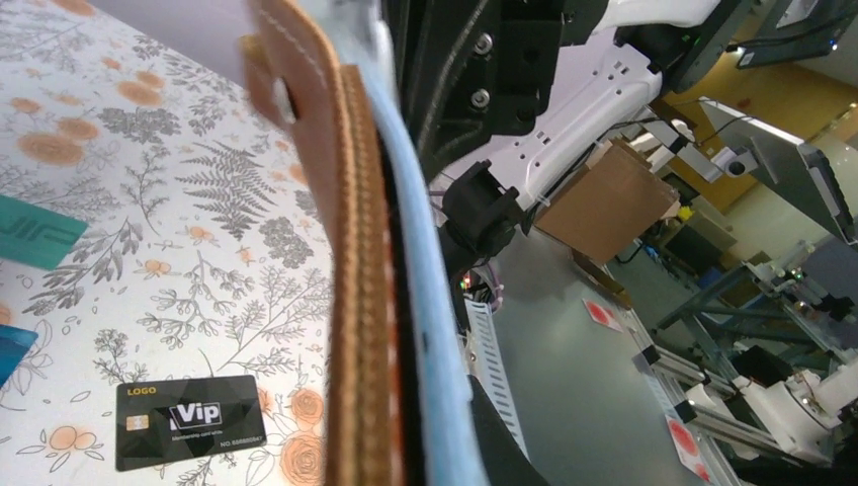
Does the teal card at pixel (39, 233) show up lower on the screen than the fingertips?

No.

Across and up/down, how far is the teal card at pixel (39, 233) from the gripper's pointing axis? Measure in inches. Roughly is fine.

The sideways and vertical offset from the gripper's axis to the teal card at pixel (39, 233) is 11 inches to the left and 2 inches down.

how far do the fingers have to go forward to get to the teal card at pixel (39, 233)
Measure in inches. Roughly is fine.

8 inches in the pointing direction.

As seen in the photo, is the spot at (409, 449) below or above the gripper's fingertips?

The spot at (409, 449) appears below the gripper's fingertips in the photo.

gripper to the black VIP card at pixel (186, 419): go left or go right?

Left!

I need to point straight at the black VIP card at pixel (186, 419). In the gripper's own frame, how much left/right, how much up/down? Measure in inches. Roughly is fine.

It's 6 inches to the left and 6 inches down in the gripper's frame.

